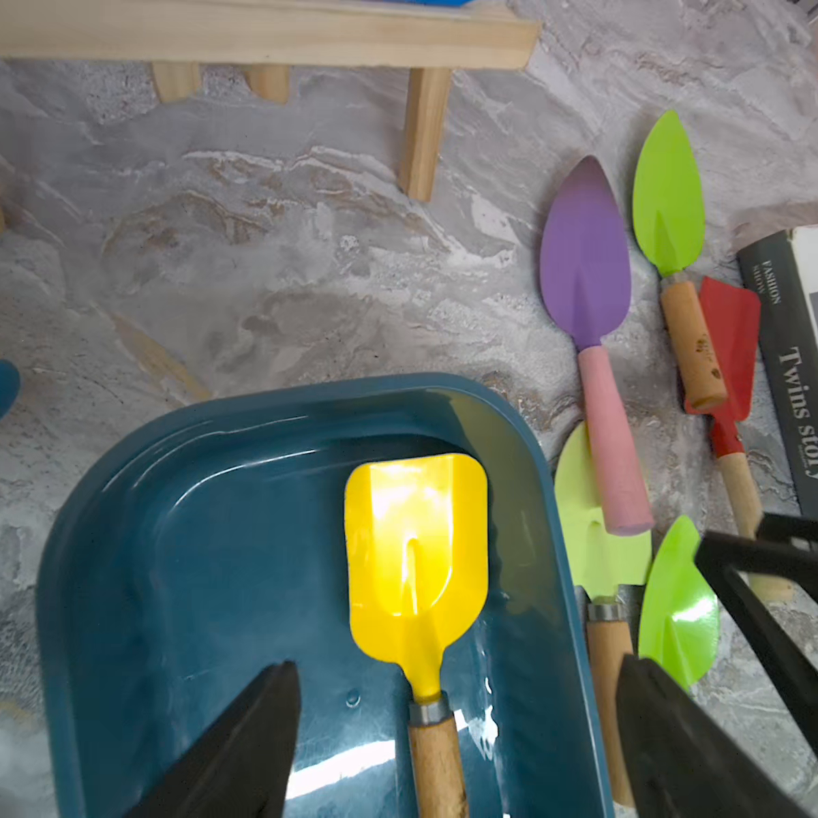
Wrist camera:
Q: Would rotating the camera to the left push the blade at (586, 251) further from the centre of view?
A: yes
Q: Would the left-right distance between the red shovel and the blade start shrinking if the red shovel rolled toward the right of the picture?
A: no
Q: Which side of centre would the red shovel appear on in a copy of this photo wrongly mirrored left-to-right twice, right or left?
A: right
